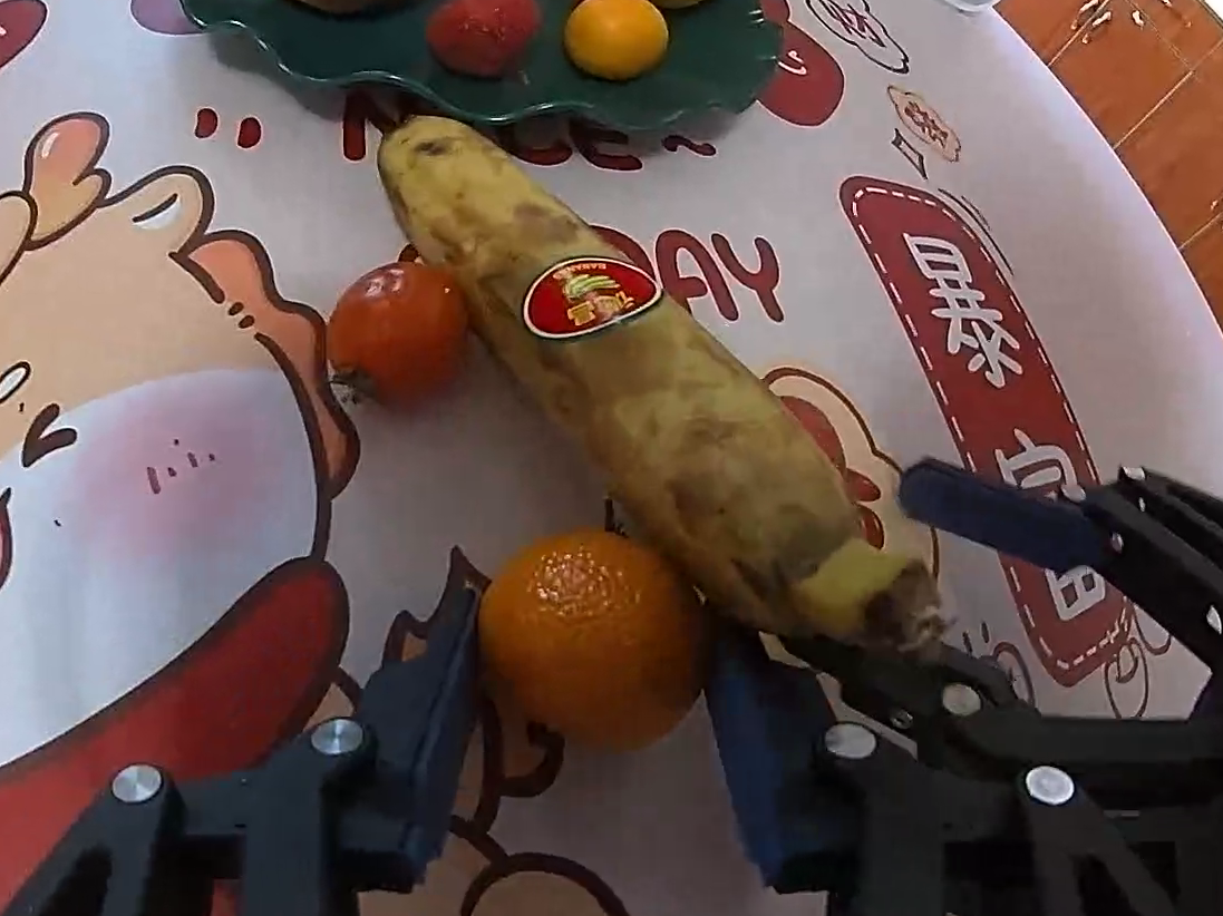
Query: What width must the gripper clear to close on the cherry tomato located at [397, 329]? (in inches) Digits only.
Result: 1.1
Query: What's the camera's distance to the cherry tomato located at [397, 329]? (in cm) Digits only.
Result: 12.7
